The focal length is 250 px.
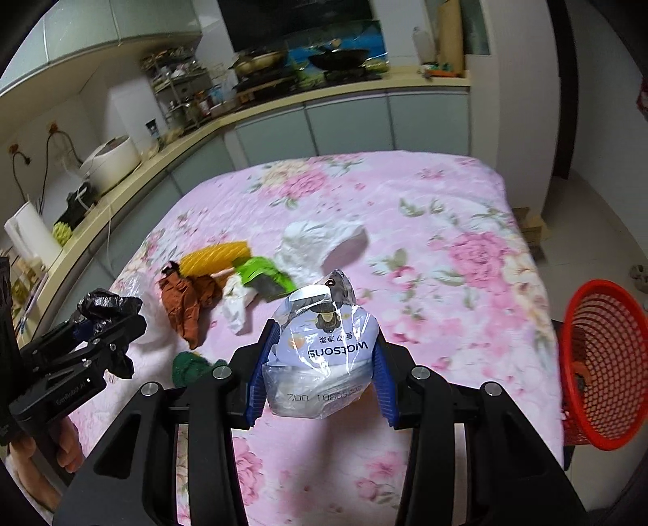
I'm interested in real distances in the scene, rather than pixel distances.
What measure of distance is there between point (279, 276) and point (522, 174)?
1.041 metres

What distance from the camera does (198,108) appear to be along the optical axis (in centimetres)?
107.9

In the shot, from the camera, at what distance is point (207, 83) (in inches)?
47.18

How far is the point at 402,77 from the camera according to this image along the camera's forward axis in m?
0.841

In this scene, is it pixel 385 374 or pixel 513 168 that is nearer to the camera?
pixel 385 374

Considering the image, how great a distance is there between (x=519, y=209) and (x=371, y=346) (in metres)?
1.152

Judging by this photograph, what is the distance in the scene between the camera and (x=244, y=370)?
0.262 ft

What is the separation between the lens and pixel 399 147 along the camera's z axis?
1.009 metres

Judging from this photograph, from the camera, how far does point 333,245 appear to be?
0.784 ft

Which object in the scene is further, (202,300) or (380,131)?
(380,131)

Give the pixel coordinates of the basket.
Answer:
[600, 364]

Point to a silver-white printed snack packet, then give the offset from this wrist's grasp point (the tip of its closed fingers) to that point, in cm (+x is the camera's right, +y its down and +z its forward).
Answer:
(324,344), offset (0.0, -0.5, -3.4)

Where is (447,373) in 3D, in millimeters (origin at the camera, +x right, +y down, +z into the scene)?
(93, 79, 155)

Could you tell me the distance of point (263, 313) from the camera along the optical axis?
0.240 m

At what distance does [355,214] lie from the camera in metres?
0.315

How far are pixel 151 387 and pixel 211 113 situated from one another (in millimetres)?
1566

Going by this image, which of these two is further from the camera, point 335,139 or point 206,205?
point 335,139

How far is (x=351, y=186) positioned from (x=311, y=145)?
0.833 meters

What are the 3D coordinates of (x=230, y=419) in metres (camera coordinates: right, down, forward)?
(-0.027, 0.046, 0.061)
